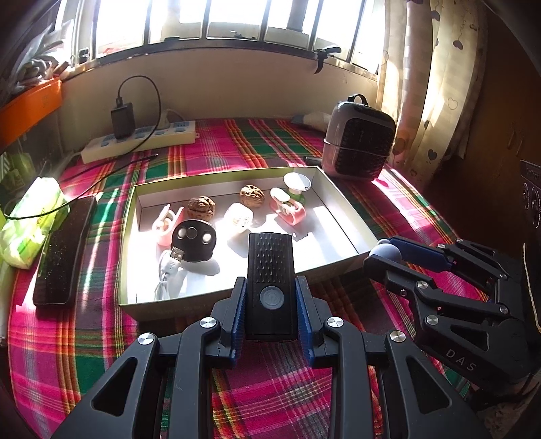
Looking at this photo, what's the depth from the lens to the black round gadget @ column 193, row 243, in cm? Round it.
I'd say 19 cm.
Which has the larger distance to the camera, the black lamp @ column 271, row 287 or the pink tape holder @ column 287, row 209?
Looks like the pink tape holder.
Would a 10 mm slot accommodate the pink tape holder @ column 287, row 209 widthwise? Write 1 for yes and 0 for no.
0
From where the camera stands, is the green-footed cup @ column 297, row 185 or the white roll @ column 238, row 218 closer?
The white roll is nearer the lens.
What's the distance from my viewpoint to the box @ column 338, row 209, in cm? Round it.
Depth: 25 cm.
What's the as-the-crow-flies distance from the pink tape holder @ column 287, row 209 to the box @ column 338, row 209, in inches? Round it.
That's roughly 3 in.
